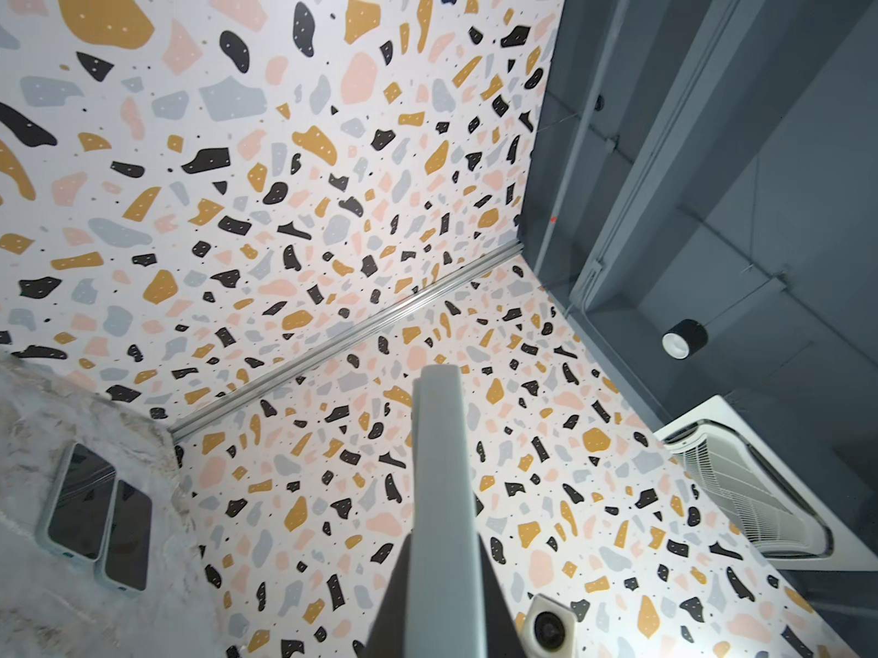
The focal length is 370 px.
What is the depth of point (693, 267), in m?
2.69
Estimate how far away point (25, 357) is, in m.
0.52
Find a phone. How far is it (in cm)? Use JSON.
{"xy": [70, 533], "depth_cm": 43.3}
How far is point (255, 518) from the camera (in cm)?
75.6
